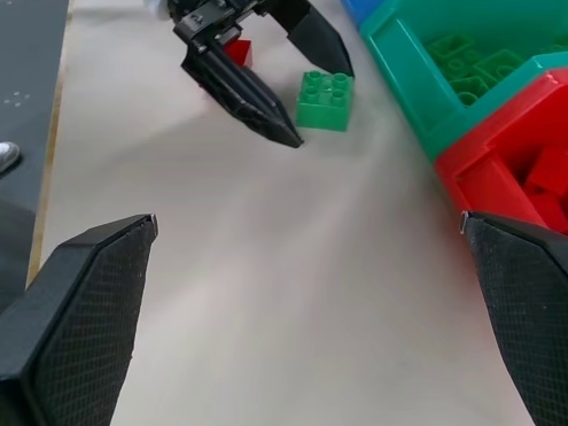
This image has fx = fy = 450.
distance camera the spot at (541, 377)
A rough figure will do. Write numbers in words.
seventy-four millimetres
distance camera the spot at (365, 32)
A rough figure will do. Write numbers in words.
two hundred eighty-six millimetres
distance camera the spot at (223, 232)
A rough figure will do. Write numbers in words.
two hundred forty-eight millimetres
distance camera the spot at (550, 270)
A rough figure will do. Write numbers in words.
seventy-two millimetres
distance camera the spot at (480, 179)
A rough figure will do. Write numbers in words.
two hundred seven millimetres
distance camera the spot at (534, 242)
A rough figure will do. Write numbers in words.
seventy-eight millimetres
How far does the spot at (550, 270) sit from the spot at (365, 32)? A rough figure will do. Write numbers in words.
two hundred forty-nine millimetres
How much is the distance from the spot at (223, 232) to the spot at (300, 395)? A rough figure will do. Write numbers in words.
ninety-three millimetres
